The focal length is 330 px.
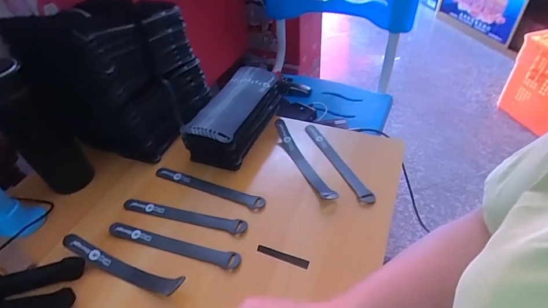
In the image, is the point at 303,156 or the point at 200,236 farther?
the point at 303,156

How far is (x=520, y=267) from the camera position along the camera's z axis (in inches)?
7.90

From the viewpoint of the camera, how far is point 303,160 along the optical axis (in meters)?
0.55

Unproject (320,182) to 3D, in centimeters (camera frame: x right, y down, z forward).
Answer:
(7.3, 4.5, 51.0)

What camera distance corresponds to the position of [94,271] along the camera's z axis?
43.7 cm

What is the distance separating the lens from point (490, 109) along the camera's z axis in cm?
204.2

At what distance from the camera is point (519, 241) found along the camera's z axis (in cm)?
21.5

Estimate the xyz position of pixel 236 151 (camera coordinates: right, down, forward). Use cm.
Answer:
(-6.1, -0.4, 53.0)

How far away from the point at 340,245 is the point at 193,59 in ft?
1.58

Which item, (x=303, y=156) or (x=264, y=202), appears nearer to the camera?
(x=264, y=202)

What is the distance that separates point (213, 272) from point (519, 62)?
2.33m

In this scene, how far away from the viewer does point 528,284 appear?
192 mm

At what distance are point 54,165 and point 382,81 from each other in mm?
845

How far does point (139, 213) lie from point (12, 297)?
179mm

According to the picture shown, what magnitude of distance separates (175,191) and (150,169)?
0.09 metres

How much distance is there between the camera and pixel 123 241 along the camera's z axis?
0.47 meters

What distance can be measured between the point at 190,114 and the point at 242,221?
11.65 inches

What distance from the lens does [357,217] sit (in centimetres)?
48.2

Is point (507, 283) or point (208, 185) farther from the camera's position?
point (208, 185)

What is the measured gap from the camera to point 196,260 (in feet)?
1.43

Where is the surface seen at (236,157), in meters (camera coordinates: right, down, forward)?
(-0.062, 0.005, 0.538)

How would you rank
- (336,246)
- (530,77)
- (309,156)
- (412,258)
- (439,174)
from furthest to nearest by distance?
(530,77), (439,174), (309,156), (336,246), (412,258)

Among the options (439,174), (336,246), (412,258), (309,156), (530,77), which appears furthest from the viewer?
(530,77)
